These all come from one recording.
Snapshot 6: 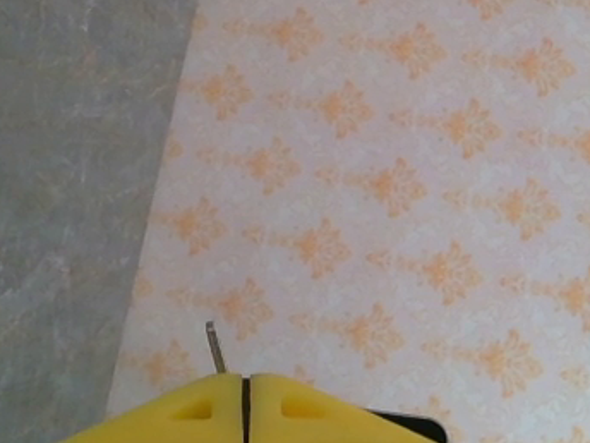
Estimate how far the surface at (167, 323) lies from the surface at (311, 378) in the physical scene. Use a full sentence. Going straight from the surface at (311, 378) to the surface at (167, 323) covers 14.8 centimeters.
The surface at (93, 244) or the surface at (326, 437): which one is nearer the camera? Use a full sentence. Between the surface at (326, 437) and the surface at (93, 244), the nearer to the camera turns out to be the surface at (326, 437).
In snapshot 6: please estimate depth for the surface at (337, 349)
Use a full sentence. The scene depth at the surface at (337, 349) is 65.3 centimeters.
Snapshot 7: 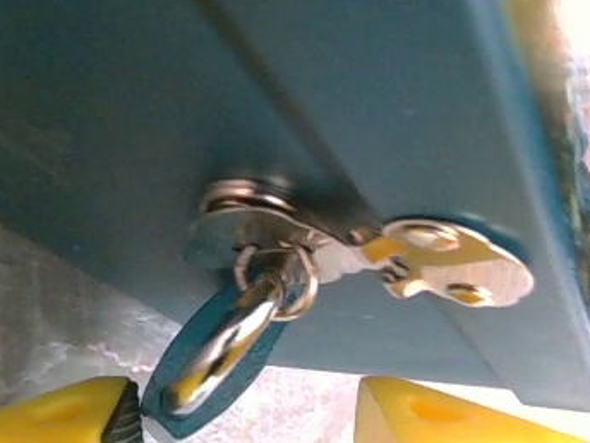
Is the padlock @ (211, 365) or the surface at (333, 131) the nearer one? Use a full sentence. Weighing the padlock @ (211, 365) against the surface at (333, 131) for camera distance, the nearer is the surface at (333, 131).
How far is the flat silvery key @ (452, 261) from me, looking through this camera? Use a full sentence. The flat silvery key @ (452, 261) sits 7.3 centimeters from the camera.
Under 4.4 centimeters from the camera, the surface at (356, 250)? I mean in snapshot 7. No
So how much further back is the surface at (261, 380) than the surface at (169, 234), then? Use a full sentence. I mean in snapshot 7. Along the depth axis, the surface at (261, 380) lies beyond the surface at (169, 234) by 7.8 centimeters.
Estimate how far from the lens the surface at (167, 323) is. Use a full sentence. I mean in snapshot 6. The distance between the lens and the surface at (167, 323) is 66.4 centimeters.
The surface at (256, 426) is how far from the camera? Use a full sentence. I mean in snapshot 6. The depth of the surface at (256, 426) is 7.7 centimeters.
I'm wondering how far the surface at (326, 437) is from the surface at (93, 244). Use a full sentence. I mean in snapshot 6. The surface at (93, 244) and the surface at (326, 437) sit about 44.3 centimeters from each other.
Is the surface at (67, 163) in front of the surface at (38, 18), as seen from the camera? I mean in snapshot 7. No
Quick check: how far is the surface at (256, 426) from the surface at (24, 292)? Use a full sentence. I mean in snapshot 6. The surface at (256, 426) and the surface at (24, 292) sit about 35.9 centimeters from each other.
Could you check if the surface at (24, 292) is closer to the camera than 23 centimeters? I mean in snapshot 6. No
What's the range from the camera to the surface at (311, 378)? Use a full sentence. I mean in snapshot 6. Seen from the camera, the surface at (311, 378) lies at a depth of 65.1 centimeters.
